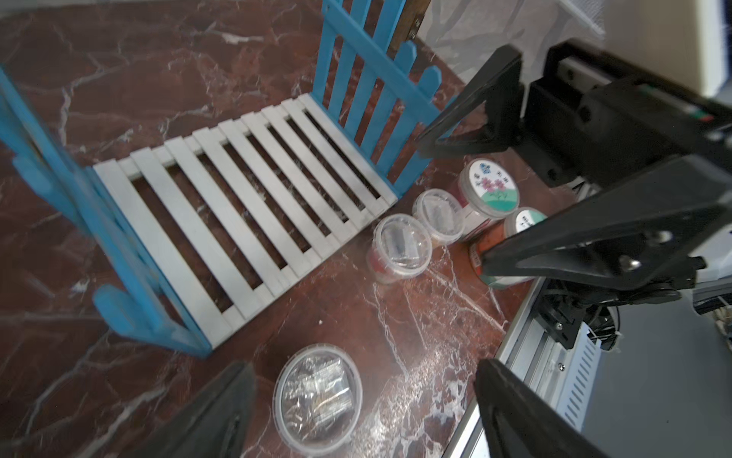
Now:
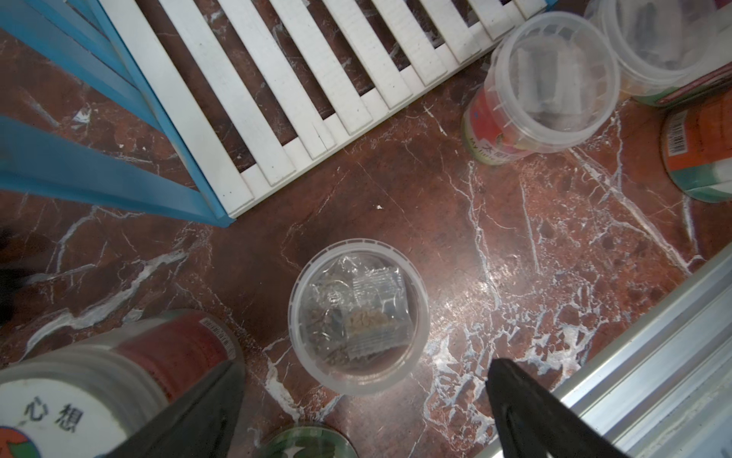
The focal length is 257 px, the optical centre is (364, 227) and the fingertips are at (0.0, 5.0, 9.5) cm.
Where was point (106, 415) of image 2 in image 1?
out of view
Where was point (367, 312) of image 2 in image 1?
[324, 394]
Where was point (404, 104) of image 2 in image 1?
[330, 254]
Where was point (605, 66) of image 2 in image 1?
[424, 234]
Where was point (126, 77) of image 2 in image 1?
[134, 253]
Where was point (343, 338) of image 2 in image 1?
[310, 416]
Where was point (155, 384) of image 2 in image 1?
out of view
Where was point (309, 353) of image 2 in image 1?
[289, 432]
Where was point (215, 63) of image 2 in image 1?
[202, 237]
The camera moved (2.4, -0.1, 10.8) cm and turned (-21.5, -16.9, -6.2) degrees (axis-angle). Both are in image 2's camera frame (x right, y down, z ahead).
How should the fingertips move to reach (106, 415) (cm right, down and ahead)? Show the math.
Same point in image 1: out of view, so can't triangulate
Depth ≈ 9.2 cm
Right of the camera ≈ -9.2 cm
Down from the camera ≈ 6.3 cm
From the fingertips = (right, down, depth) − fingertips = (-9.2, 6.3, 9.2) − (0.0, 5.0, 9.5) = (-9.2, 1.3, -0.3) cm
Between the fingers? no
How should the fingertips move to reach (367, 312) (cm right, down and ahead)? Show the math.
Same point in image 1: (324, 394)
Lens distortion: small, but non-square pixels can throw off triangulation
Depth ≈ 12.7 cm
Right of the camera ≈ 0.2 cm
Down from the camera ≈ 3.9 cm
From the fingertips = (right, down, depth) − fingertips = (0.2, 3.9, 12.7) − (0.0, 5.0, 9.5) = (0.2, -1.1, 3.2) cm
Between the fingers? no
